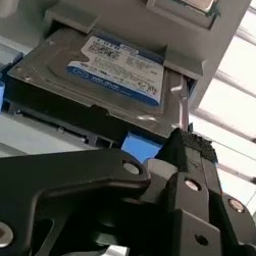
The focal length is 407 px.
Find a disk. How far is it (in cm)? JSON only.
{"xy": [108, 73], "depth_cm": 25.6}
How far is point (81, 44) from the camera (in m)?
0.282
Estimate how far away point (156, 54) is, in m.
0.334
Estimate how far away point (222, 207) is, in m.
0.122
